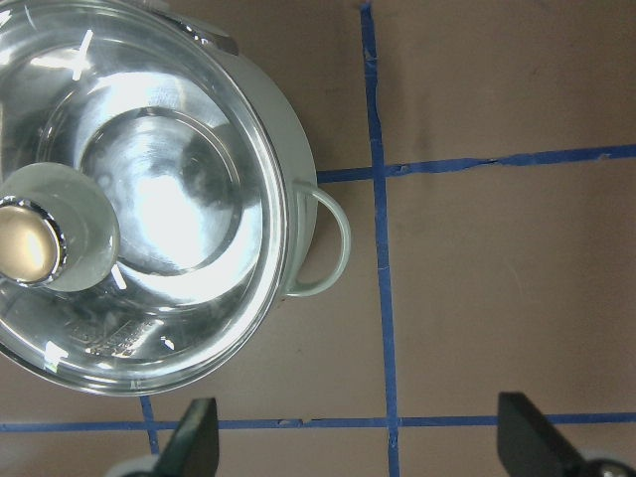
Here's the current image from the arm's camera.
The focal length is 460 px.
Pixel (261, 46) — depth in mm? 365 mm.
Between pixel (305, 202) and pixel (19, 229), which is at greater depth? Pixel (305, 202).
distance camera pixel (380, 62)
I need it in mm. 358 mm.
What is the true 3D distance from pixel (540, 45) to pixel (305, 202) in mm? 220 mm.
